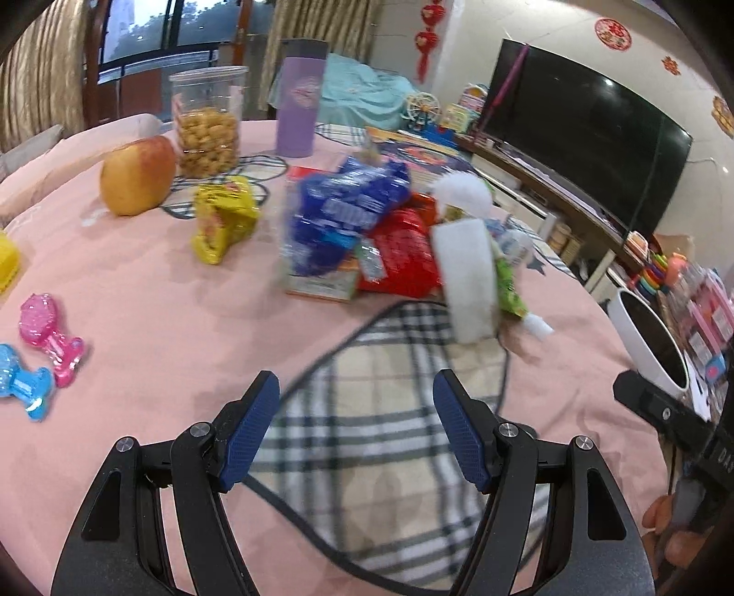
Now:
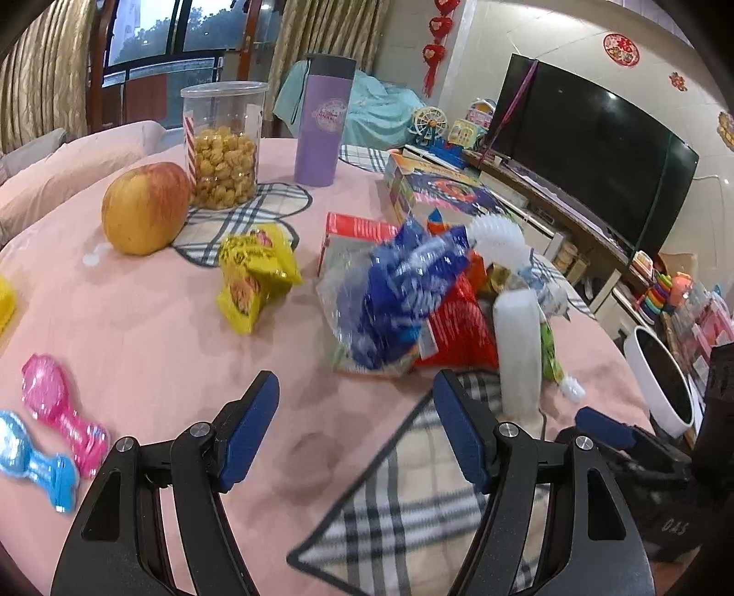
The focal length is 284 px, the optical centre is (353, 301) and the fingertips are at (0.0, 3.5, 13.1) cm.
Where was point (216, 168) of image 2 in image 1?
[201, 141]
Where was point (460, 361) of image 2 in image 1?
[412, 290]
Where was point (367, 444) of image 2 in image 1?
[308, 354]
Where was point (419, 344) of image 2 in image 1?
[361, 265]
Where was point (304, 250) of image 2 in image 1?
[273, 203]
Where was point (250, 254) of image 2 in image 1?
[218, 195]
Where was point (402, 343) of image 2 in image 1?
[330, 246]
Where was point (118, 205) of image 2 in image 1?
[112, 170]
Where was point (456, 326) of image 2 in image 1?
[404, 255]
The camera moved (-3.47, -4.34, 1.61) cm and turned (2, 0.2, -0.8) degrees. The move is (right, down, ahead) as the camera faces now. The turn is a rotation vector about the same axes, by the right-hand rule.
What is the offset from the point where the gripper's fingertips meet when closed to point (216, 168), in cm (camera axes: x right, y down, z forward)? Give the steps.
Same point in image 1: (201, 141)
Lens distortion: too large to triangulate
Estimated depth ≈ 26.1 cm
Right of the camera ≈ -15.1 cm
Down from the camera ≈ -14.6 cm
Offset = (right, down, depth) - fingertips = (-15.1, -14.6, 26.1) - (0.0, 3.5, 13.1) = (-15.1, -18.1, 13.0) cm
Between the fingers? no
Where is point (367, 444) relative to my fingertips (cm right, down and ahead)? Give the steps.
Same point in image 1: (308, 354)
Lens distortion: too large to triangulate
Estimated depth ≈ 14.3 cm
Right of the camera ≈ 0.8 cm
Down from the camera ≈ 7.9 cm
Offset = (right, down, depth) - fingertips = (0.8, 7.9, 14.3) - (0.0, 3.5, 13.1) = (0.8, 4.4, 1.2) cm
Between the fingers? no
